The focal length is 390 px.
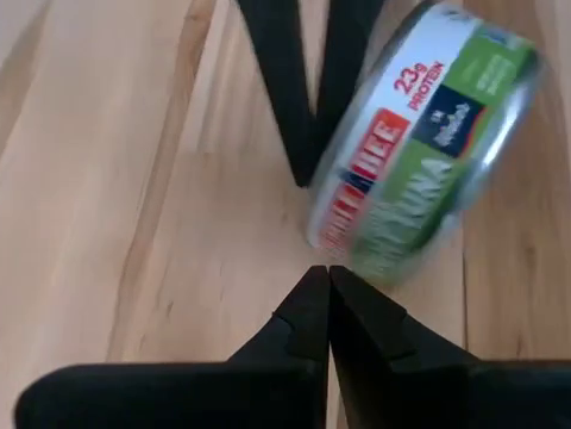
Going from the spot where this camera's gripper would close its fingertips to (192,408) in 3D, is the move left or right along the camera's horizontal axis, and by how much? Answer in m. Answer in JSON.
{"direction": "left", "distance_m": 0.022}

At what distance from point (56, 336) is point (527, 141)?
8.68 inches

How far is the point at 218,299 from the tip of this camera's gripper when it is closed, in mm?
69

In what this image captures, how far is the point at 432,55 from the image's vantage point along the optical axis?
8.6cm

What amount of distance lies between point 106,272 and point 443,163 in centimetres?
14.8

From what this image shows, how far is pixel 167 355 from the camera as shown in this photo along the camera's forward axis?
0.156 meters

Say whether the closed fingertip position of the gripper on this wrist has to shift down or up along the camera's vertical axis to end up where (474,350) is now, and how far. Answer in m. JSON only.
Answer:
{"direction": "down", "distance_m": 0.033}

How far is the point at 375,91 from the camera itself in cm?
8.6

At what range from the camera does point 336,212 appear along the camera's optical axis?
9.8 centimetres

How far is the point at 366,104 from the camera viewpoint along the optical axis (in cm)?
8.6

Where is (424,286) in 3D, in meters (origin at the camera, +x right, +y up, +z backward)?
(0.055, -0.029, -0.152)

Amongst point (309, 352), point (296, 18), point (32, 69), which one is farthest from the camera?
point (32, 69)

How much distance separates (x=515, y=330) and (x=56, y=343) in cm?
18.5

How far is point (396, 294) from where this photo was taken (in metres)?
0.152

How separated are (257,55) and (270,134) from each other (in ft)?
0.314

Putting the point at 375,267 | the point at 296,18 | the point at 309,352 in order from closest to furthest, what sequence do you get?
the point at 309,352 → the point at 296,18 → the point at 375,267

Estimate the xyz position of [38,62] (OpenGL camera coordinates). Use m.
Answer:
(-0.139, 0.085, -0.218)

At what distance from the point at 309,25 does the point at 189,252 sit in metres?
0.131

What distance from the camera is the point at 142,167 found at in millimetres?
187

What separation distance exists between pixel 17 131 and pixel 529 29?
26.6 cm

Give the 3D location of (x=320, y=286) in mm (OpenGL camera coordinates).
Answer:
(8, -16, -88)

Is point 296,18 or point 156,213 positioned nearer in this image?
point 296,18

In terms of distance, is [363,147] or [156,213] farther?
[156,213]

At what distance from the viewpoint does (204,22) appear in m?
0.213

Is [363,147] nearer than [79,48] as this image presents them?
Yes

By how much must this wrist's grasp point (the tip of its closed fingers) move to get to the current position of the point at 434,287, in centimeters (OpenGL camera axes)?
(4.6, -1.1, -4.2)

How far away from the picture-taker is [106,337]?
0.531ft
